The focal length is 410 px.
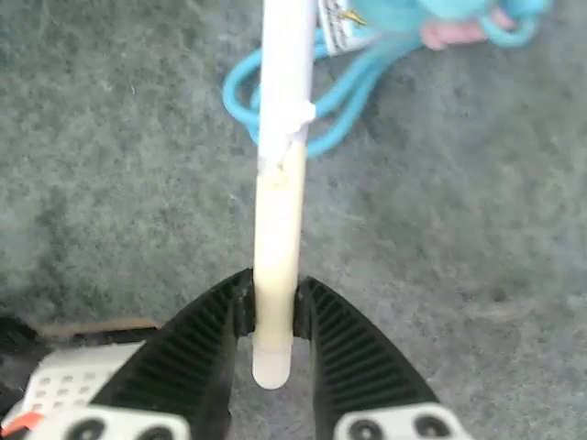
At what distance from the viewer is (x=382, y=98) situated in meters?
0.185

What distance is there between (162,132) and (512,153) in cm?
16.2

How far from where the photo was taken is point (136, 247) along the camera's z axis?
0.656 feet

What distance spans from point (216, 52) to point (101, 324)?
14.6cm

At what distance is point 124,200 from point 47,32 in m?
0.074

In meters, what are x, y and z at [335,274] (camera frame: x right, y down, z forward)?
(0.017, 0.028, 0.212)

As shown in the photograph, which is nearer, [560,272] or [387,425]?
[387,425]

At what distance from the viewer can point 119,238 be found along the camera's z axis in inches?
7.79

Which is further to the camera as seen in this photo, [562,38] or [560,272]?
[560,272]

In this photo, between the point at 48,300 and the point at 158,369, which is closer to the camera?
the point at 158,369

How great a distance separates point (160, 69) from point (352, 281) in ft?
0.440

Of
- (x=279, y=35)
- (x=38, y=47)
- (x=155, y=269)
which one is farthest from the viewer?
(x=155, y=269)

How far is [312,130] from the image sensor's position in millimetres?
187

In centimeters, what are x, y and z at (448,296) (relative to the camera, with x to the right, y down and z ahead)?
(7.7, 4.0, 21.9)

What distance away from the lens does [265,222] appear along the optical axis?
11.4cm

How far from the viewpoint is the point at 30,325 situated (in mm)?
208

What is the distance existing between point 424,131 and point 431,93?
1.7 centimetres

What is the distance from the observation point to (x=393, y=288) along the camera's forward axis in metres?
0.216

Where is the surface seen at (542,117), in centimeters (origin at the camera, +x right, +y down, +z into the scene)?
(11.2, -4.8, 19.3)

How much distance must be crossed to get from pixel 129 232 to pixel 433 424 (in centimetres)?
16.4

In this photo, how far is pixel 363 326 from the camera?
4.14 inches

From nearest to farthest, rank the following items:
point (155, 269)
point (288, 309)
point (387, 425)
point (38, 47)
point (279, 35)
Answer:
point (387, 425), point (279, 35), point (288, 309), point (38, 47), point (155, 269)

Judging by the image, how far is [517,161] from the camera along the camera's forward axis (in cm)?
19.9
